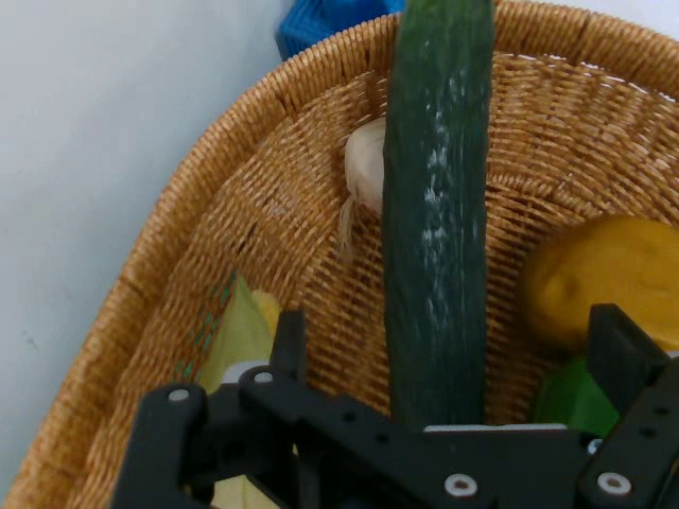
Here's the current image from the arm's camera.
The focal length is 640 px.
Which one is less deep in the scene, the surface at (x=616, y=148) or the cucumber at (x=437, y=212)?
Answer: the cucumber at (x=437, y=212)
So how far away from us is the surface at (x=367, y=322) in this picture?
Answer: 0.289 m
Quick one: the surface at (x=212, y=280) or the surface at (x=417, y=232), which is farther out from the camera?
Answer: the surface at (x=212, y=280)
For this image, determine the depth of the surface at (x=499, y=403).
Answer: 0.270 m
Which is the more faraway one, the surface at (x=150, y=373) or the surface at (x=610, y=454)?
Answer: the surface at (x=150, y=373)
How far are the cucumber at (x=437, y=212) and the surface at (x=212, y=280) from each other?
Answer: 0.109 m
